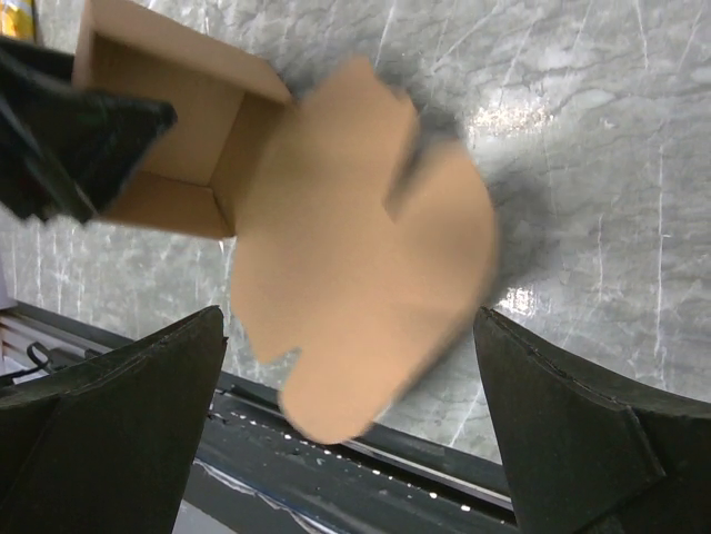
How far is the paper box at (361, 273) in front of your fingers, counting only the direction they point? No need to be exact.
9 cm

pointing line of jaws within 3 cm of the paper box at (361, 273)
no

